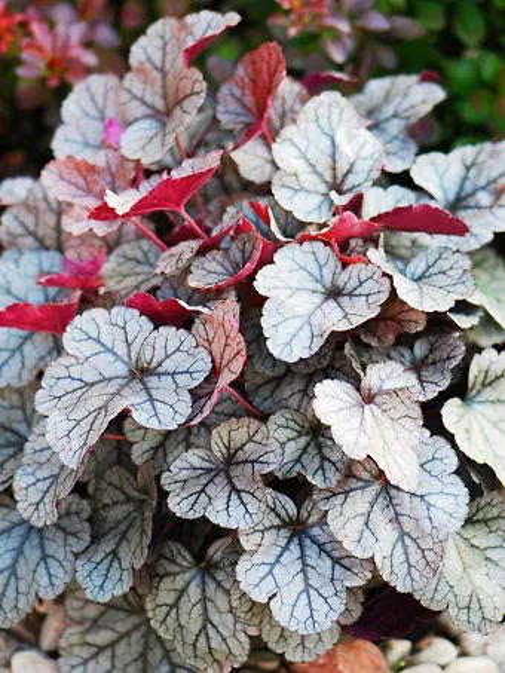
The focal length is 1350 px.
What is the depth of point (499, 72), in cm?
84.7
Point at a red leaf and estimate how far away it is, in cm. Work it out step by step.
Pixel: (161, 190)
Opposite edges: (94, 219), (219, 164)
Apparent size = sqrt((219 - 94)^2 + (219 - 164)^2) = 137 px
Real size: about 6.2 cm
Distance = focal length * real size / apparent size = 1350 * 6.2 / 137 = 61.1 cm
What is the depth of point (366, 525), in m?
0.592
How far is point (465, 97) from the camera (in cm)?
86.2
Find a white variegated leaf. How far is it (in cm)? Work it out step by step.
Pixel: (118, 378)
Opposite edges: (42, 412), (195, 342)
Apparent size = sqrt((195 - 42)^2 + (412 - 342)^2) = 168 px
Real size: about 7.5 cm
Distance = focal length * real size / apparent size = 1350 * 7.5 / 168 = 60.3 cm
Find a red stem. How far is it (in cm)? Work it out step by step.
Pixel: (244, 403)
Opposite edges: (225, 387), (263, 418)
Apparent size = sqrt((263 - 225)^2 + (418 - 387)^2) = 49 px
Real size: about 2.3 cm
Distance = focal length * real size / apparent size = 1350 * 2.3 / 49 = 63.4 cm
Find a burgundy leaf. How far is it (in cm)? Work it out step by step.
Pixel: (251, 91)
Opposite edges: (238, 143), (274, 42)
Apparent size = sqrt((274 - 238)^2 + (143 - 42)^2) = 107 px
Real size: about 5.5 cm
Distance = focal length * real size / apparent size = 1350 * 5.5 / 107 = 69.4 cm
